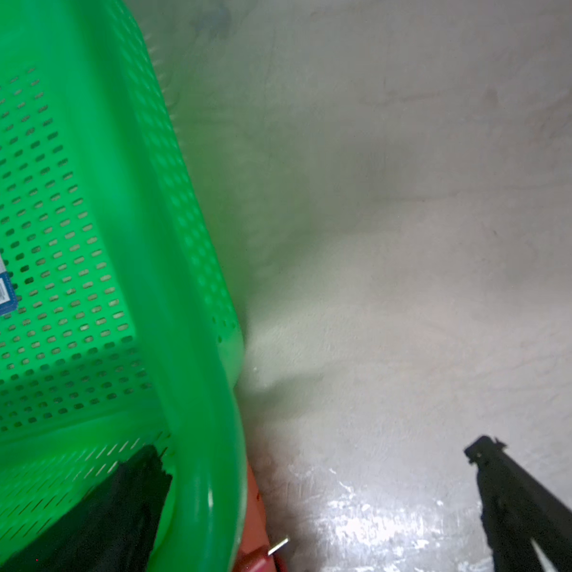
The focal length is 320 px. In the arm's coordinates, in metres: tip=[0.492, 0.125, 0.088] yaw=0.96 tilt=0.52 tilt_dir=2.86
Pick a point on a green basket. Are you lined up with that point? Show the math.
Green basket: pixel (25, 156)
Going straight down, the gripper lands at: (346, 395)
Gap right in the picture ≈ -0.182 m
Gap up in the picture ≈ 0.120 m
Picture right, in the arm's axes = (cos(yaw), sin(yaw)) = (cos(0.96), sin(0.96)) = (0.574, 0.819)
Picture up, in the arm's axes = (-sin(yaw), cos(yaw)) = (-0.819, 0.574)
Move = gap right * picture right + gap up * picture up = -0.182 * (0.574, 0.819) + 0.120 * (-0.819, 0.574) = (-0.203, -0.080) m
Target = tip + move = (0.492, 0.125) + (-0.203, -0.080) = (0.289, 0.045) m
Length of the move = sqrt((-0.203)^2 + (-0.080)^2) = 0.218 m
Lined up (within 0.02 m)? 0.218 >= 0.02, so no
